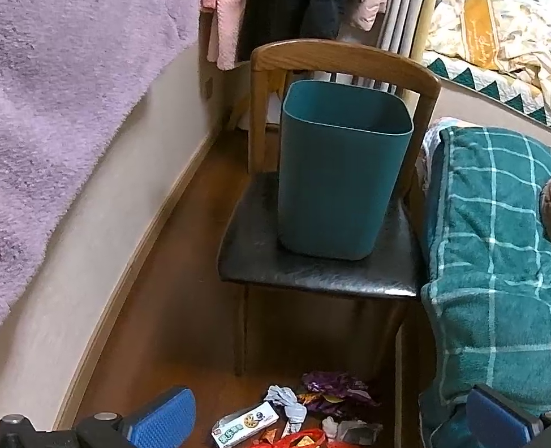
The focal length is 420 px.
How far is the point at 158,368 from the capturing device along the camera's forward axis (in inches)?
44.36

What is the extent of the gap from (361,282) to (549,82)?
1620mm

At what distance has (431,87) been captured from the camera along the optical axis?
903 millimetres

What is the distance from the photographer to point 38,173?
541 mm

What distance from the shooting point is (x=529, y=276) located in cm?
68.6

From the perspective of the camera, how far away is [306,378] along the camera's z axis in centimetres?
109.6

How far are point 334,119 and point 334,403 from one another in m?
0.698

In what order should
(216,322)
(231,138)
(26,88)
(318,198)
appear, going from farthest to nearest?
(231,138), (216,322), (318,198), (26,88)

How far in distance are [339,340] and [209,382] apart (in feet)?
1.339

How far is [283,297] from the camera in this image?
134.2 cm

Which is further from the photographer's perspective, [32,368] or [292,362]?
[292,362]

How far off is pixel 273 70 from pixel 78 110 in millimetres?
478

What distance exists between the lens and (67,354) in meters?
0.961

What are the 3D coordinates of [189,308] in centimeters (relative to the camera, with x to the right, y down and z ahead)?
(-27.3, 25.8, 129.4)

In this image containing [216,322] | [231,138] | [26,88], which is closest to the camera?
[26,88]

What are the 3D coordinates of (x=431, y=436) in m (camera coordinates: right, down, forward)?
(0.282, 0.387, 0.667)

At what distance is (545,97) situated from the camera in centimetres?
166.8

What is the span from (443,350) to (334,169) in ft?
1.208

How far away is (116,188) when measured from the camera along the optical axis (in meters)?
1.154

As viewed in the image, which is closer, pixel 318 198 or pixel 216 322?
pixel 318 198

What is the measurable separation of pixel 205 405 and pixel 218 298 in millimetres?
373

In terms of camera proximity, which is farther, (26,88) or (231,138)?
(231,138)

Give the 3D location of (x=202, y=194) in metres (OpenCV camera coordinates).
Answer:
(-0.301, -0.123, 1.724)
